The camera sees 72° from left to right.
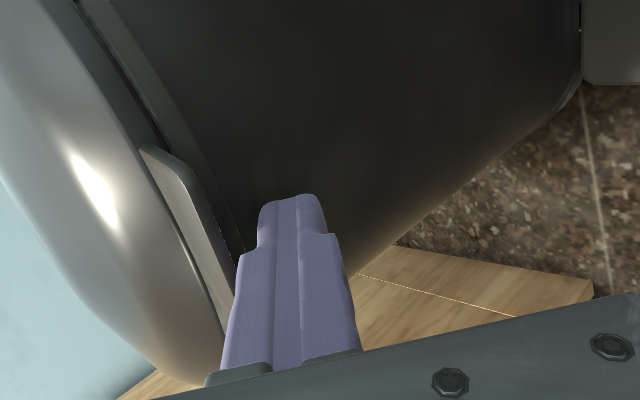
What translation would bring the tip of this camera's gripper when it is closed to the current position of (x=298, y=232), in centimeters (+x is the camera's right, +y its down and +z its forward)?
(0.3, 0.2, -2.7)

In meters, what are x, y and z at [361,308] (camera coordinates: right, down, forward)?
(0.051, 0.135, 0.544)

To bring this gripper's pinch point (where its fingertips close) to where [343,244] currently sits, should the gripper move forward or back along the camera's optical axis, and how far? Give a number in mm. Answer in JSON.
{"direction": "forward", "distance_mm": 54}

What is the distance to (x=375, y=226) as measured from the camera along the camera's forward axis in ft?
0.726

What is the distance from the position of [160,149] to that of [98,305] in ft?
0.332

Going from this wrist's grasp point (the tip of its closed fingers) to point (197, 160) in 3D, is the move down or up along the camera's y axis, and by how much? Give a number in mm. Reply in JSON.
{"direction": "up", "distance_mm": 21}

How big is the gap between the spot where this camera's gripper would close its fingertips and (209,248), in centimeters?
3.5

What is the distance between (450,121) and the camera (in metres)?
0.234

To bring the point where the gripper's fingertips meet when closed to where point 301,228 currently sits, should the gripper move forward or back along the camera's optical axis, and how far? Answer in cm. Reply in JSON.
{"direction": "back", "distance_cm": 2.6}

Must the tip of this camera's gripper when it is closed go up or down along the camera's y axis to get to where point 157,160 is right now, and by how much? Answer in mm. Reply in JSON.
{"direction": "up", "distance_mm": 19}

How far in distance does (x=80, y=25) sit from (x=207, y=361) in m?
0.131

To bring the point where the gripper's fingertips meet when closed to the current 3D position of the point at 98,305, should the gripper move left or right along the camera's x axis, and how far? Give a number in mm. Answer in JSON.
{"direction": "left", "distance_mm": 89}

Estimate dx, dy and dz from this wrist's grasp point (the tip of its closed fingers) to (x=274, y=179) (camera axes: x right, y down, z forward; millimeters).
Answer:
(-8, -15, 13)

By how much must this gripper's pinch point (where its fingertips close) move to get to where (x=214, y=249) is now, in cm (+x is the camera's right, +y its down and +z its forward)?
(-2.2, 0.7, -2.5)

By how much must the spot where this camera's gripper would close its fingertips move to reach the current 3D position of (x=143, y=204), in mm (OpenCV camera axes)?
(-47, -6, -14)

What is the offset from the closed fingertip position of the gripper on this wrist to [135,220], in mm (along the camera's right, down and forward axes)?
(-51, -1, -12)

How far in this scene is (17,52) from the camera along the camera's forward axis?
136mm

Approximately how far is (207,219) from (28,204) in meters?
0.098

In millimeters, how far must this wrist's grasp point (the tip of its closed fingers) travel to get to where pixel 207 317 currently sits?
48

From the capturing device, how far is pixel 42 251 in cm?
50.4
